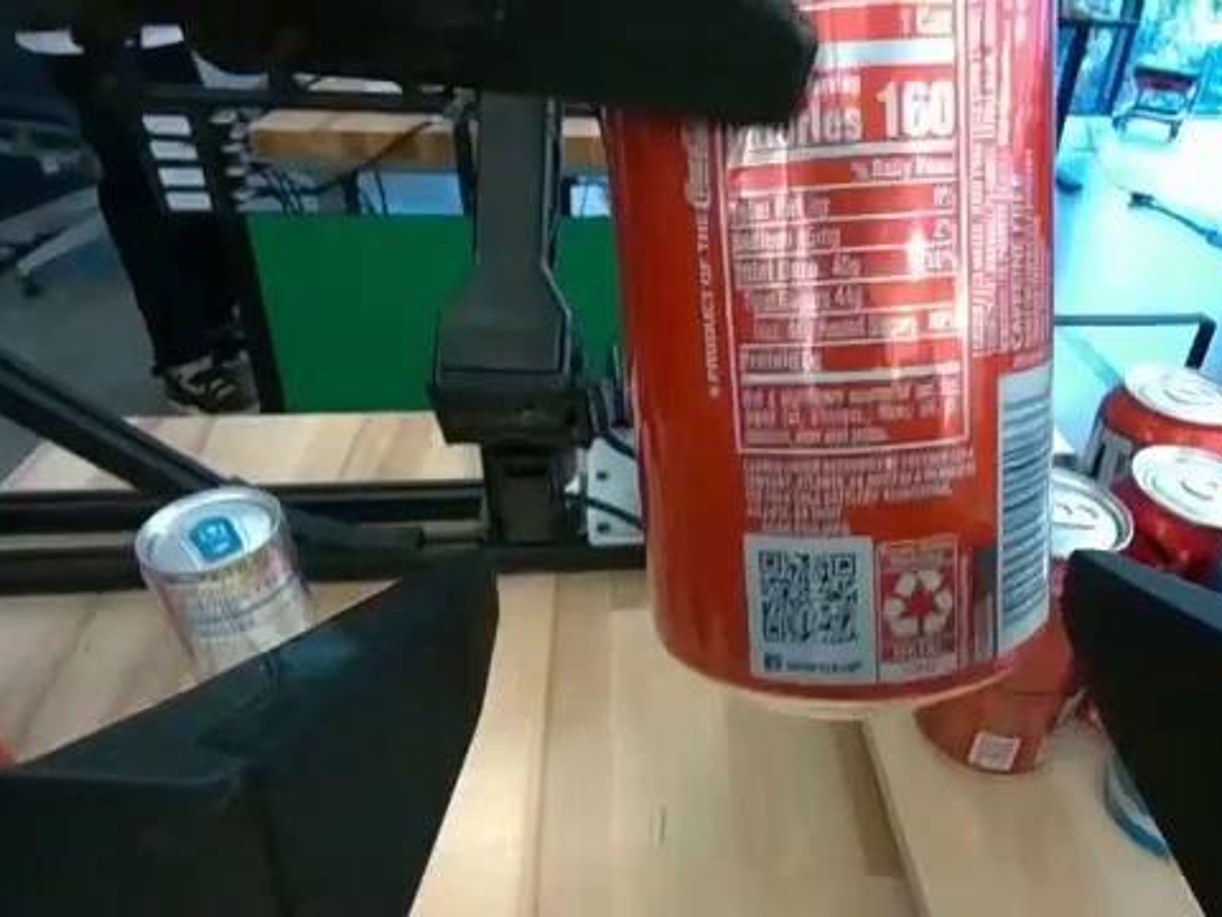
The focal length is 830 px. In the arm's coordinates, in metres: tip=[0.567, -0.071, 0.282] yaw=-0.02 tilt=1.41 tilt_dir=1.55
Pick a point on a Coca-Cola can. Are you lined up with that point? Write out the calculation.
Coca-Cola can: pixel (1167, 408)
Where the gripper would land if lowered straight down: (802, 590)
Offset right in the image: about 0.192 m
Offset up in the image: about 0.245 m
Image right, in the arm's axes = (cos(yaw), sin(yaw)) = (cos(-0.02), sin(-0.02)) = (1.000, -0.020)
Image up, in the arm's axes = (-sin(yaw), cos(yaw)) = (0.020, 1.000)
Move = offset right * image right + offset up * image up = 0.192 * (1.000, -0.020) + 0.245 * (0.020, 1.000) = (0.197, 0.241) m
Target = tip + move = (0.567, -0.071) + (0.197, 0.241) = (0.764, 0.170) m
Length of the move = sqrt(0.197^2 + 0.241^2) = 0.311 m
Lined up (within 0.02 m)? 0.311 >= 0.02, so no
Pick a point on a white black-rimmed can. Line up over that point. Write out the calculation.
White black-rimmed can: pixel (215, 556)
Where the gripper would land if lowered straight down: (802, 590)
Offset right in the image: about -0.200 m
Offset up in the image: about 0.166 m
Image right, in the arm's axes = (cos(yaw), sin(yaw)) = (cos(-0.02), sin(-0.02)) = (1.000, -0.020)
Image up, in the arm's axes = (-sin(yaw), cos(yaw)) = (0.020, 1.000)
Move = offset right * image right + offset up * image up = -0.200 * (1.000, -0.020) + 0.166 * (0.020, 1.000) = (-0.197, 0.170) m
Target = tip + move = (0.567, -0.071) + (-0.197, 0.170) = (0.370, 0.099) m
Length of the move = sqrt((-0.197)^2 + 0.170^2) = 0.260 m
Lined up before the move (within 0.02 m)? 0.260 >= 0.02, so no
